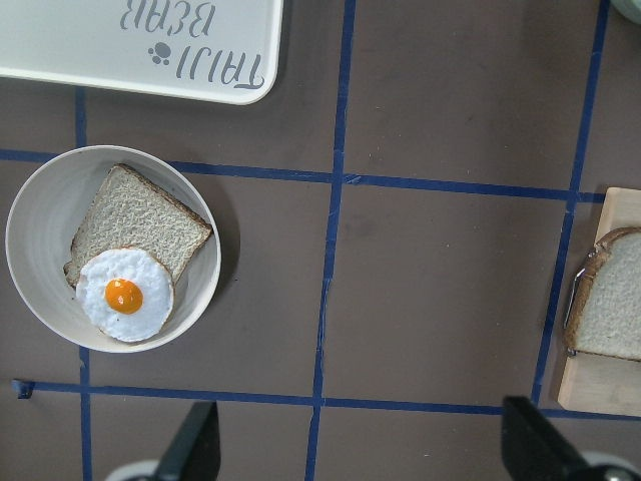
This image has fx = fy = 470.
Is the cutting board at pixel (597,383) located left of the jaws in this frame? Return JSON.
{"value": false}
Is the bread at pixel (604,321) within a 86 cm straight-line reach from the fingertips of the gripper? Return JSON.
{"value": true}
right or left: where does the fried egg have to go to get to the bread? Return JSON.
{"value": "right"}
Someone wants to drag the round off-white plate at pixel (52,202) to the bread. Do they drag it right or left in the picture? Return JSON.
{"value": "right"}
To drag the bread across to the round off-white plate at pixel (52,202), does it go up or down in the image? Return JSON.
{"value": "up"}
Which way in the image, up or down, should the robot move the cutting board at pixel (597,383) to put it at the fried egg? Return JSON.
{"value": "up"}
